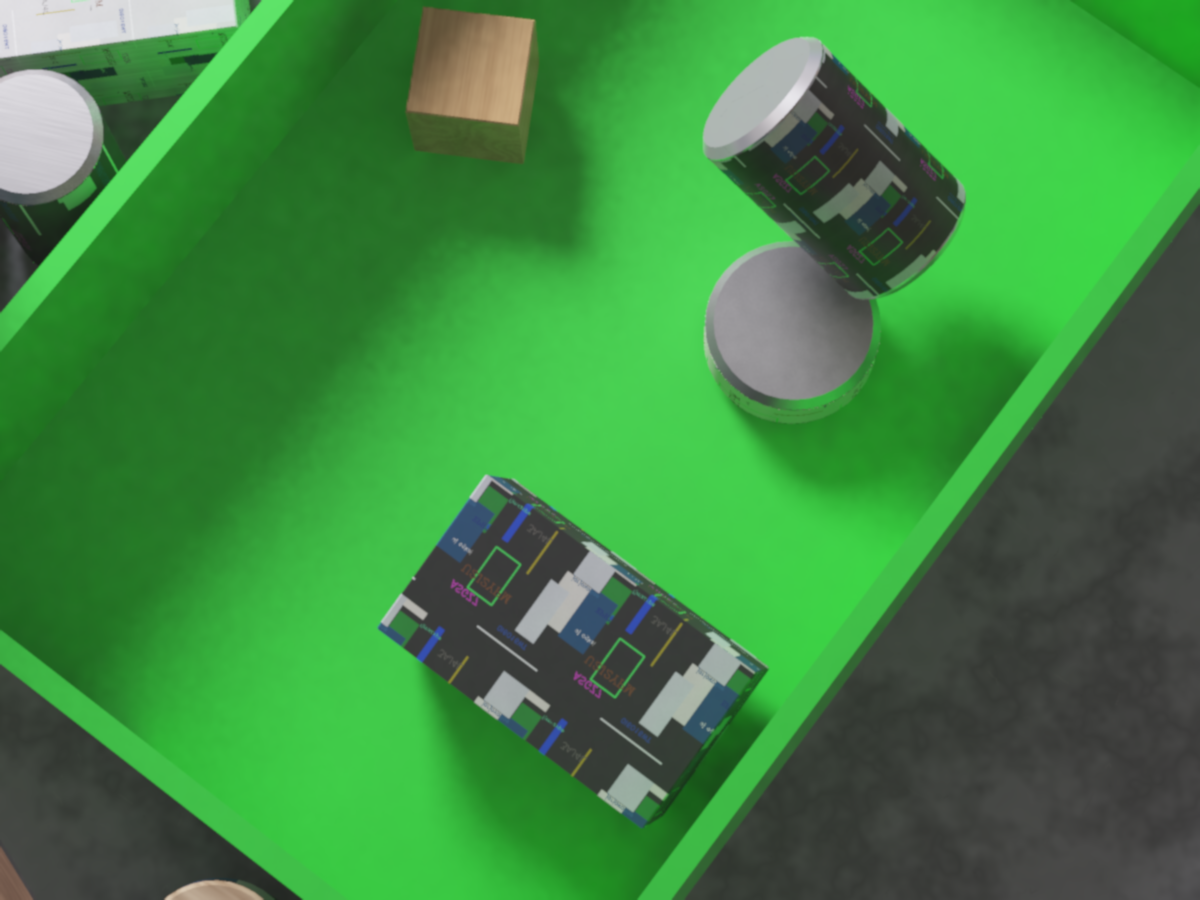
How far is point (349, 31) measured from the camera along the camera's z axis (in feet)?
4.52

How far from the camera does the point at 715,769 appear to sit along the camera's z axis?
131.4 centimetres

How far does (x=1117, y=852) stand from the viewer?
1.30 meters

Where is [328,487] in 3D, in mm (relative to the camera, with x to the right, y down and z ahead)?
(-133, 18, 1350)

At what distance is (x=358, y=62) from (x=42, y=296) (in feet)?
0.77

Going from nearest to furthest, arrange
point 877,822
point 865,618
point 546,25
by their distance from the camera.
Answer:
point 865,618, point 877,822, point 546,25

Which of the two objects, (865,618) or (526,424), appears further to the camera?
(526,424)

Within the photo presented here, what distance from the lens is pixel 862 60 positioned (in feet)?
4.59

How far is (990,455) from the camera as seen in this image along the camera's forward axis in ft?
4.03

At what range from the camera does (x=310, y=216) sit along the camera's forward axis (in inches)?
54.46

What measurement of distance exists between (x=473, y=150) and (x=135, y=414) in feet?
0.70

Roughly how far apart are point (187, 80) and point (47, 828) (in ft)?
1.24

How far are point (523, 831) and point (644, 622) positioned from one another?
0.13 meters

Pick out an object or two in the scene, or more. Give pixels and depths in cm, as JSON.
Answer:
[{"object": "box", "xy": [573, 649], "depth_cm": 125.6}, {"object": "cube", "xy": [473, 85], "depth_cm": 134.0}]

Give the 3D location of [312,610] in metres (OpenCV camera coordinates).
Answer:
(-0.139, 0.078, 1.335)

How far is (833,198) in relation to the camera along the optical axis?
4.128 feet

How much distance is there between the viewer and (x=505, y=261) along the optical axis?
137.6cm
